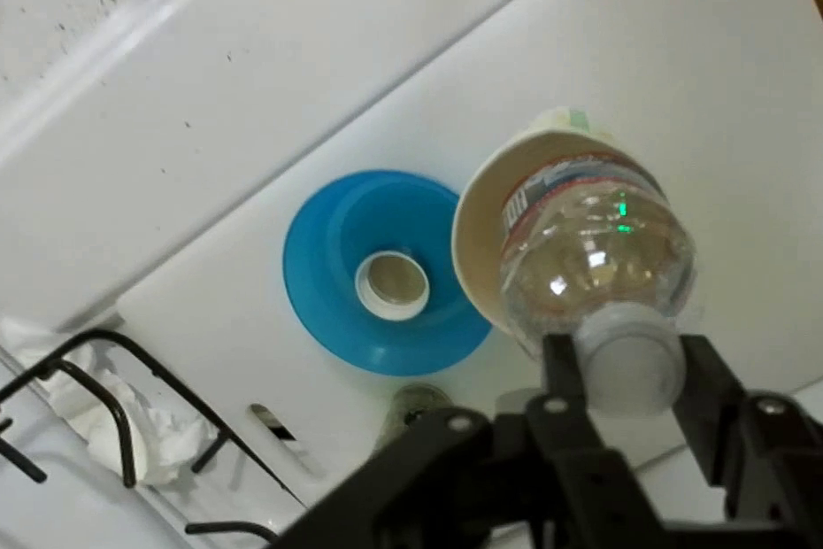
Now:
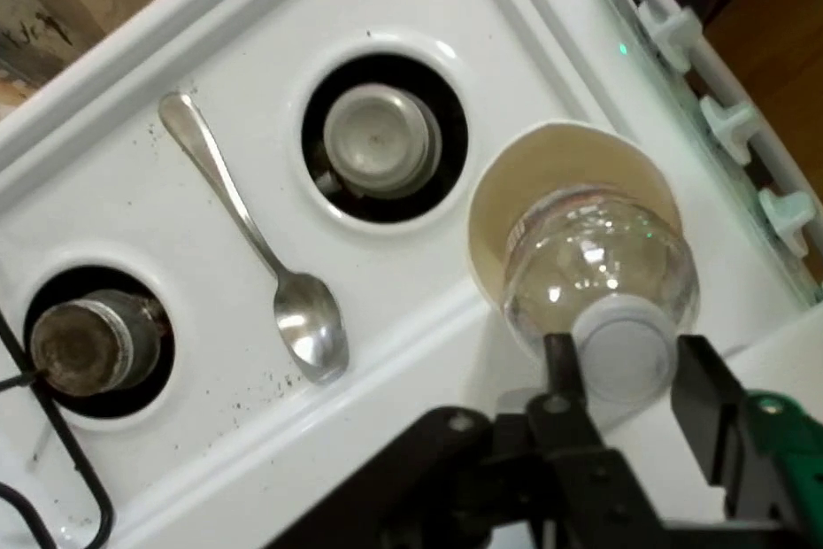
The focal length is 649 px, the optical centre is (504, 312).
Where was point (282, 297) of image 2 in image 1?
out of view
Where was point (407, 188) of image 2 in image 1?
out of view
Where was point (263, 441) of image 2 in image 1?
[94, 65]
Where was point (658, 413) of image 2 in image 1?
[508, 15]
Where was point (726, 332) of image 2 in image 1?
out of view
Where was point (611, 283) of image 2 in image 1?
moved
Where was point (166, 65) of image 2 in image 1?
out of view
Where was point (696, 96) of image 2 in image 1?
out of view
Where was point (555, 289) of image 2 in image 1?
moved
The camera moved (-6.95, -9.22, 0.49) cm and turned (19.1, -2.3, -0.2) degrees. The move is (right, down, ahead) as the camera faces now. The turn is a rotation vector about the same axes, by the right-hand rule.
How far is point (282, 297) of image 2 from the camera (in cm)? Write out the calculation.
Same point in image 1: out of view, so can't triangulate
Estimated depth ≈ 39.0 cm
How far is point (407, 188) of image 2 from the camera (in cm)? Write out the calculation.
Same point in image 1: out of view, so can't triangulate
Estimated depth ≈ 39.1 cm
